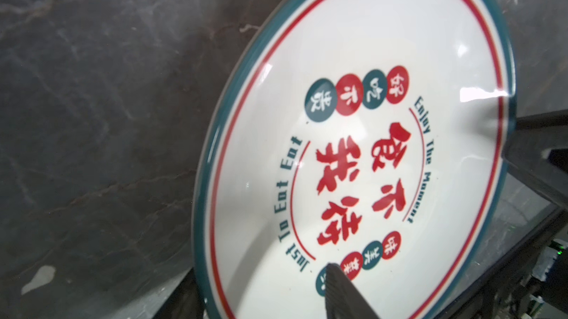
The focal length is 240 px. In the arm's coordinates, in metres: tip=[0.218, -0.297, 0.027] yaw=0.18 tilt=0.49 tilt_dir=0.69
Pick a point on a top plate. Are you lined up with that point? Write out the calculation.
Top plate: at (352, 171)
Spot straight below the gripper: (254, 260)
Gap right in the image ≈ 0.057 m
Gap up in the image ≈ 0.028 m
Image right, in the arm's axes = (cos(yaw), sin(yaw)) = (cos(0.18), sin(0.18)) = (0.984, 0.179)
Image up, in the arm's axes = (-sin(yaw), cos(yaw)) = (-0.179, 0.984)
Move = gap right × image right + gap up × image up = 0.057 × (0.984, 0.179) + 0.028 × (-0.179, 0.984) = (0.051, 0.038) m
Goal = tip + move = (0.218, -0.297) + (0.051, 0.038) = (0.269, -0.259) m
Distance to move = √(0.051² + 0.038²) = 0.064 m
Lined up (within 0.02 m)? 0.064 ≥ 0.02, so no
